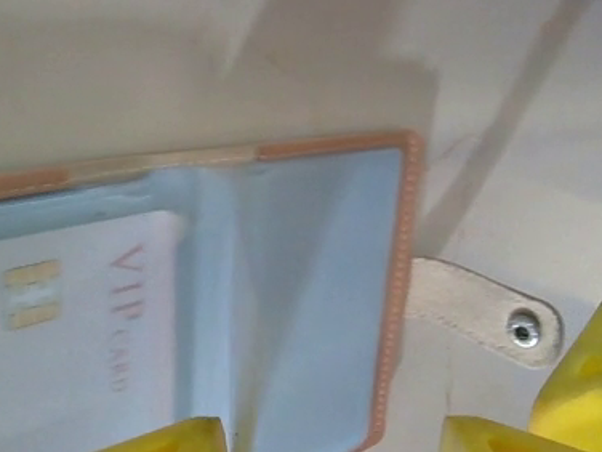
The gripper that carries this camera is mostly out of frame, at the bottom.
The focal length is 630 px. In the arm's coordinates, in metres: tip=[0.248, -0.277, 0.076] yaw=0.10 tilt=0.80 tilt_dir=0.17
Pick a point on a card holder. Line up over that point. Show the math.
Card holder: pixel (10, 326)
Spot straight below the gripper: (150, 320)
Offset right in the image: about -0.025 m
Offset up in the image: about 0.011 m
Image right, in the arm's axes = (cos(yaw), sin(yaw)) = (cos(0.10), sin(0.10)) = (0.995, 0.100)
Image up, in the arm's axes = (-sin(yaw), cos(yaw)) = (-0.100, 0.995)
Move = offset right * image right + offset up * image up = -0.025 * (0.995, 0.100) + 0.011 * (-0.100, 0.995) = (-0.026, 0.008) m
Goal = tip + move = (0.248, -0.277) + (-0.026, 0.008) = (0.222, -0.269) m
Length of the move = sqrt((-0.026)^2 + 0.008^2) = 0.027 m
Already lined up (within 0.02 m)? 0.027 >= 0.02, so no
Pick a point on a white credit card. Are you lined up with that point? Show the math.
White credit card: pixel (4, 359)
Spot straight below the gripper: (150, 320)
Offset right in the image: about -0.028 m
Offset up in the image: about 0.005 m (measured in the arm's xy plane; from this camera angle, the point appears below the landing spot)
Image right, in the arm's axes = (cos(yaw), sin(yaw)) = (cos(0.10), sin(0.10)) = (0.995, 0.100)
Image up, in the arm's axes = (-sin(yaw), cos(yaw)) = (-0.100, 0.995)
Move = offset right * image right + offset up * image up = -0.028 * (0.995, 0.100) + 0.005 * (-0.100, 0.995) = (-0.028, 0.002) m
Goal = tip + move = (0.248, -0.277) + (-0.028, 0.002) = (0.220, -0.275) m
Length of the move = sqrt((-0.028)^2 + 0.002^2) = 0.028 m
Lined up (within 0.02 m)? 0.028 >= 0.02, so no
